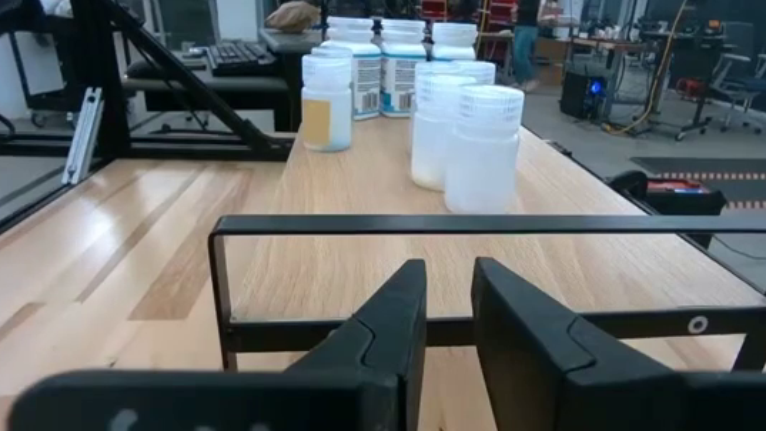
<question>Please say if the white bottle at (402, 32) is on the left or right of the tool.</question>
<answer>left</answer>
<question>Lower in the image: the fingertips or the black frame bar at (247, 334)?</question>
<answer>the black frame bar at (247, 334)</answer>
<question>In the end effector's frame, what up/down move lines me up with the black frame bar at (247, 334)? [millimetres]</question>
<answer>42 mm down</answer>
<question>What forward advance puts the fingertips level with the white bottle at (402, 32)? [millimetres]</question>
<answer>341 mm</answer>
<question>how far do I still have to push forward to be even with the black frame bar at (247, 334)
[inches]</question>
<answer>1.3 in</answer>
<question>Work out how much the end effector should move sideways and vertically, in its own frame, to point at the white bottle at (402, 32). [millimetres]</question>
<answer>19 mm to the left, 52 mm up</answer>
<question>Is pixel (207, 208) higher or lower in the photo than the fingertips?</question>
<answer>higher</answer>
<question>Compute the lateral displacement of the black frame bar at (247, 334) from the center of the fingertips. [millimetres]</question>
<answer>66 mm to the left</answer>
